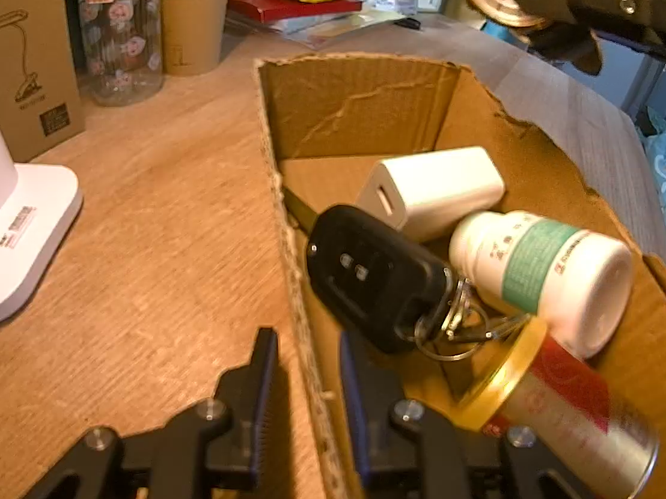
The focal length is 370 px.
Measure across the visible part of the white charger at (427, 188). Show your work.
Physical span ≈ 3.6 cm
Edge pixels: (423, 153), (435, 238)
Apparent span = √((435 − 423)² + (238 − 153)²) = 86 px
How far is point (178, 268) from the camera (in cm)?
15.8
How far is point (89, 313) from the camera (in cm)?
13.7
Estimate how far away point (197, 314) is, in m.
0.145
